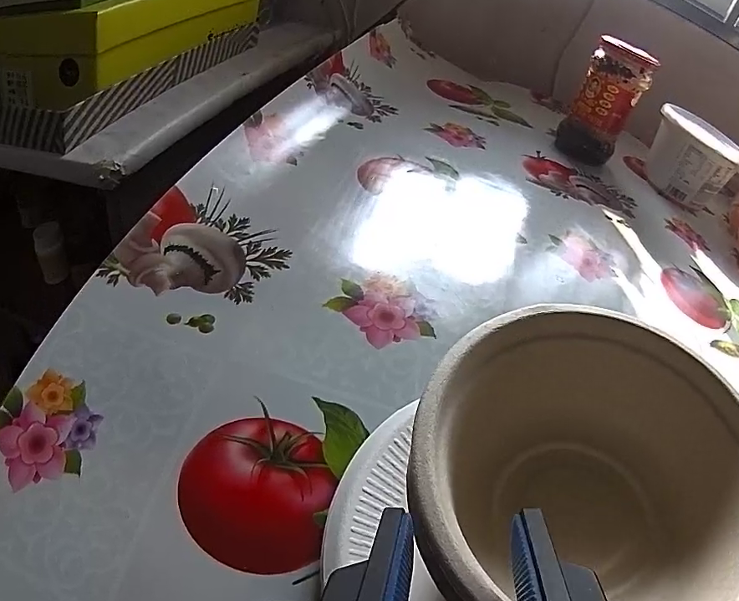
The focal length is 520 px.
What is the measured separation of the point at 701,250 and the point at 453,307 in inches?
12.37

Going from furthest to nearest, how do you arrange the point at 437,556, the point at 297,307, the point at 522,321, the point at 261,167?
the point at 261,167
the point at 297,307
the point at 522,321
the point at 437,556

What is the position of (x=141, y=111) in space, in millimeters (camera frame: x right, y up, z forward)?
(-208, 175, 411)

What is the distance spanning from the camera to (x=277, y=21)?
673 mm

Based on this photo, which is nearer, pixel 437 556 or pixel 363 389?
pixel 437 556

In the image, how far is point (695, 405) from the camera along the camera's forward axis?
0.161m

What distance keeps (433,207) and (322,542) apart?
24.5 centimetres

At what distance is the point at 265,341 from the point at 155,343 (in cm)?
5.4

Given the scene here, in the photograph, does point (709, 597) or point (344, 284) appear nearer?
point (709, 597)

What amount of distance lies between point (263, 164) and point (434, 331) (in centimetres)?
17.8

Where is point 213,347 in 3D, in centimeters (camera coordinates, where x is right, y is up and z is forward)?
(-7.4, -2.0, 23.6)

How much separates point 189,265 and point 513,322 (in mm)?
181

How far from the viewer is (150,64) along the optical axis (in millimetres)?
402

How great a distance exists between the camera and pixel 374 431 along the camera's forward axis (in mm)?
218

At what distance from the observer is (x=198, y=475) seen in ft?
0.619

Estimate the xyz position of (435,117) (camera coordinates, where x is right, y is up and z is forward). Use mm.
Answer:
(59, 182, 484)

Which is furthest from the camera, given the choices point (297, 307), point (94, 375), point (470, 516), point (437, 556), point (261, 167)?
point (261, 167)

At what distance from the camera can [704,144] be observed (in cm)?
43.9

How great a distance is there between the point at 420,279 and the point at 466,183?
0.134 metres

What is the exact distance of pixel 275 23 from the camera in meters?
0.667

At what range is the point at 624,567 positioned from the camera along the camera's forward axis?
14.7 cm

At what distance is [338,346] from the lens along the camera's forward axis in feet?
0.818

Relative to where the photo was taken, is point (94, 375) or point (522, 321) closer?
point (522, 321)
